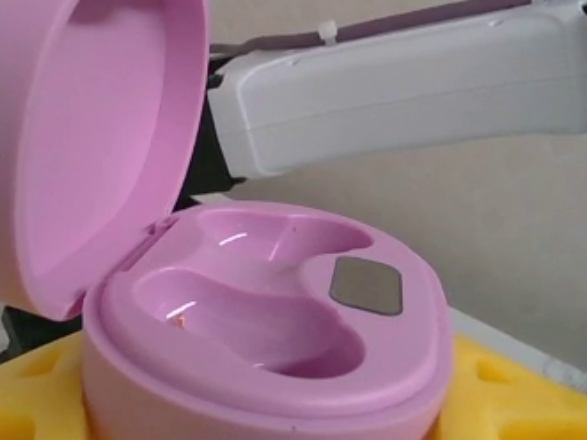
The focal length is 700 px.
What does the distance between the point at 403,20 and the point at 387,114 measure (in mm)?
45

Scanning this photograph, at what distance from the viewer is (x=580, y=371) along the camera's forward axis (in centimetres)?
71.4

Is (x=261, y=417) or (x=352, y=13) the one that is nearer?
(x=261, y=417)

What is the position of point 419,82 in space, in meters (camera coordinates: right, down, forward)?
(0.057, -0.062, 0.314)

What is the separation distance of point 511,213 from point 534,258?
5.5cm

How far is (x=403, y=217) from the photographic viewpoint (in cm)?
82.7

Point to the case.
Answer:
[256,389]

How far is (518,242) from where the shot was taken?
0.770 metres

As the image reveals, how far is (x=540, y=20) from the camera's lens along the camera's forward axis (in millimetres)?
288

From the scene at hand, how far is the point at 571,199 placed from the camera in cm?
72.6

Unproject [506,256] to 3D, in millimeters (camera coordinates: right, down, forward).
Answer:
(234, 39, 783)

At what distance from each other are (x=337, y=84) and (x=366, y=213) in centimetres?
53.3

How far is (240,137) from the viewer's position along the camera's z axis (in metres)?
0.339

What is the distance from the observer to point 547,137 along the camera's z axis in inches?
28.13

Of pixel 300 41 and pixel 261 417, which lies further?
pixel 300 41

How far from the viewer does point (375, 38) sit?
12.57 inches

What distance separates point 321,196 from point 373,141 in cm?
53.9

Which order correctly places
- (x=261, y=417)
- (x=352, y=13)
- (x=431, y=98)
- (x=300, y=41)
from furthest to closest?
(x=352, y=13), (x=300, y=41), (x=431, y=98), (x=261, y=417)
